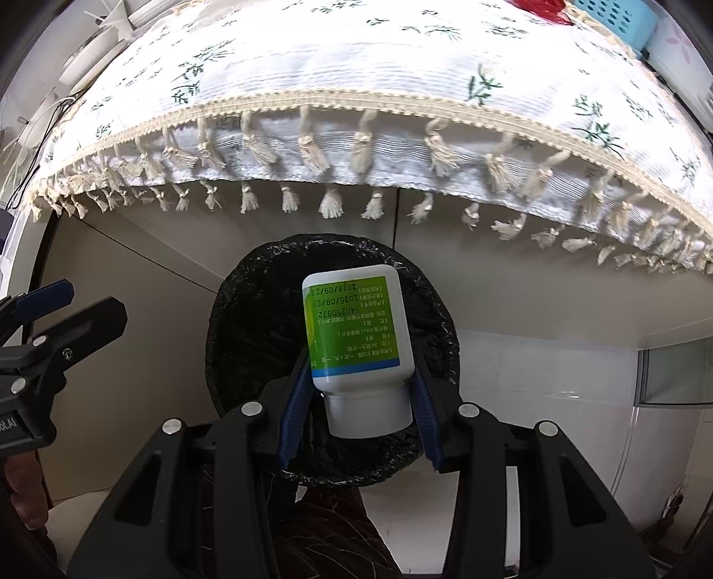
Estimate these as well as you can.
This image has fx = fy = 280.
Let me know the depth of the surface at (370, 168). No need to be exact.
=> About 14 centimetres
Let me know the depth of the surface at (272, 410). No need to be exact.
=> About 8 centimetres
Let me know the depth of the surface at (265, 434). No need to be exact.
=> About 7 centimetres
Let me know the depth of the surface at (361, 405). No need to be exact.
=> About 10 centimetres
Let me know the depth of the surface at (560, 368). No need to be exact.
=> About 80 centimetres
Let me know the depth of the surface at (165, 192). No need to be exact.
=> About 17 centimetres
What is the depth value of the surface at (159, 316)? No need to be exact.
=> About 45 centimetres
